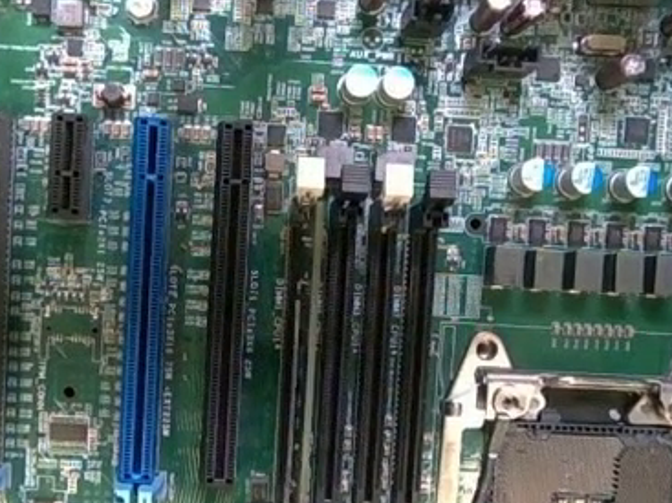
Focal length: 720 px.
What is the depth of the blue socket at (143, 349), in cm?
17.4
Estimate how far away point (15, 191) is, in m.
0.18
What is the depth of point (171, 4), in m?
0.18
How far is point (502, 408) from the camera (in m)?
0.18
